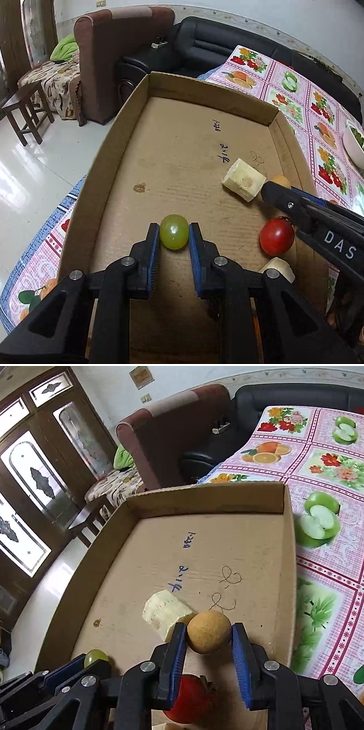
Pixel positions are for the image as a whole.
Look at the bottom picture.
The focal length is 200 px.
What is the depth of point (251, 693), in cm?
6.6
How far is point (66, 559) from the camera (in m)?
2.164
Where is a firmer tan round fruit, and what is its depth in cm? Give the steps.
Pixel: (209, 632)
Opposite edges: (206, 611), (213, 652)
Apparent span = sqrt((213 - 206)^2 + (652 - 611)^2) = 42 px
True span ≈ 2.5 cm
Distance from the camera = focal length * true span / apparent span = 200 * 2.5 / 42 = 11.9 cm
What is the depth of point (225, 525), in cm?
20.3
